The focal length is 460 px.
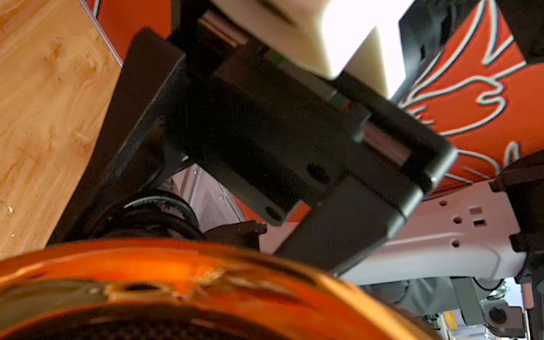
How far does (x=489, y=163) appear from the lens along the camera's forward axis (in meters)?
0.763

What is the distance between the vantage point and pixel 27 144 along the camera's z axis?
397mm

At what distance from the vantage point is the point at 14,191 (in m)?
0.363

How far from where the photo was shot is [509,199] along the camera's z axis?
1.392ft

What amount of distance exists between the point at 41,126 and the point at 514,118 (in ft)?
1.981

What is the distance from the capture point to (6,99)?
15.24 inches

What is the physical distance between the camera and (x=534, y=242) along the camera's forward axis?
403 millimetres

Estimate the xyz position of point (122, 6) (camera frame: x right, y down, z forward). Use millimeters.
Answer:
(-213, -217, 646)

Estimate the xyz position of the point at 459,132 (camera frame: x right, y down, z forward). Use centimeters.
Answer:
(23.8, -4.3, 73.6)

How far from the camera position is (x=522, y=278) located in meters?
0.415

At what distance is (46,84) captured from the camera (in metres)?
0.448

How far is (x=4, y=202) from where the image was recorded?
34.9 cm

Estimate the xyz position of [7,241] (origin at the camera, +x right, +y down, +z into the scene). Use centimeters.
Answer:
(-21.5, 5.3, 33.7)
